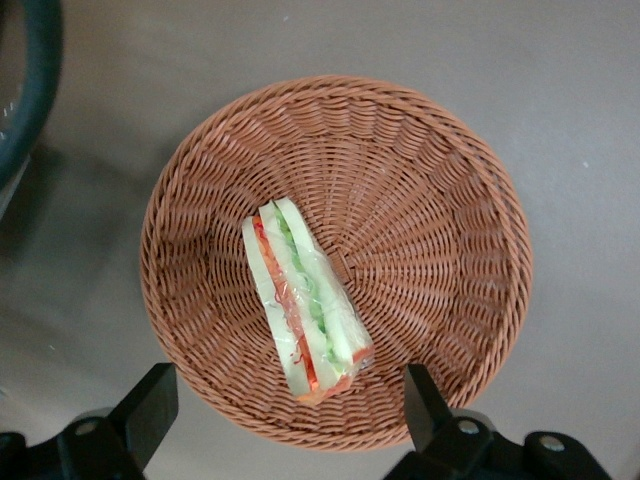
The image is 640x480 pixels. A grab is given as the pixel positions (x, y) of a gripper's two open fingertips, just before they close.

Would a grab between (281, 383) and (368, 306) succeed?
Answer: Yes

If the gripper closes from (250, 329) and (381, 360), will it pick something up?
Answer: Yes

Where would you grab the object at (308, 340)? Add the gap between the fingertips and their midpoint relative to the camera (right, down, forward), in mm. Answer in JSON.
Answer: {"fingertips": [[256, 356], [369, 292]], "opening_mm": 88, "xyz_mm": [-8, 53, 254]}

